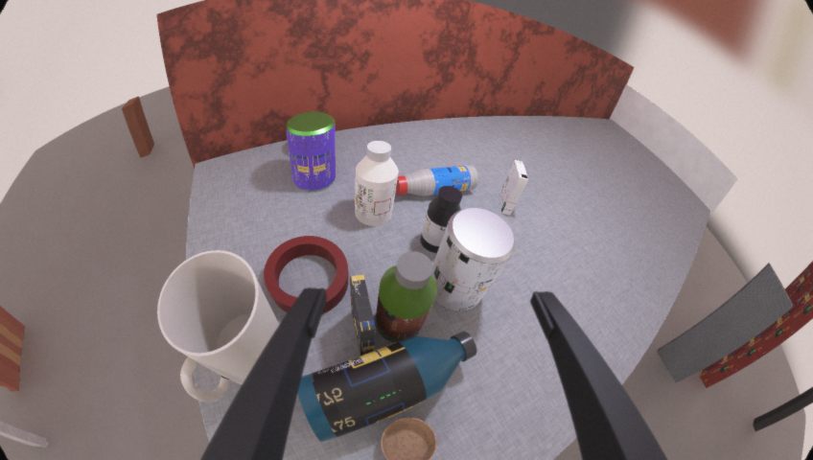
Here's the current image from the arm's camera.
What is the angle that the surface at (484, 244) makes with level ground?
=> 0°
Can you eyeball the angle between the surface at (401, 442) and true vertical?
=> 90°
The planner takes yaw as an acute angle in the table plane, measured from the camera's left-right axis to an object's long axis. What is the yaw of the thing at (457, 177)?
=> 20°
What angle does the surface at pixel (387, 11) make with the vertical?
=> 0°
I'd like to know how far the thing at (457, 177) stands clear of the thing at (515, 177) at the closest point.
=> 0.05 m
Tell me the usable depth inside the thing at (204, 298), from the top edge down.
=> 0.12 m
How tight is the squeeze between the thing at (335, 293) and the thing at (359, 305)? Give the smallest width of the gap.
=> 0.02 m
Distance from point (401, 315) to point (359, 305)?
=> 0.04 m
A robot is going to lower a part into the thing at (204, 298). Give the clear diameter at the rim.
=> 0.09 m
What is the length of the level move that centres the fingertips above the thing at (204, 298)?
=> 0.16 m
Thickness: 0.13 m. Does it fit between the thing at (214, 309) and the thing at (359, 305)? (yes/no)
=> no
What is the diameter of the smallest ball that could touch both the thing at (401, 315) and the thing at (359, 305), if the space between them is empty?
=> 0.01 m
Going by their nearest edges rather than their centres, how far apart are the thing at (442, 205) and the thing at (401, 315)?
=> 0.09 m
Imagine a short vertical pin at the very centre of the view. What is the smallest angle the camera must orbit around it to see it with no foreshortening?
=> 48°
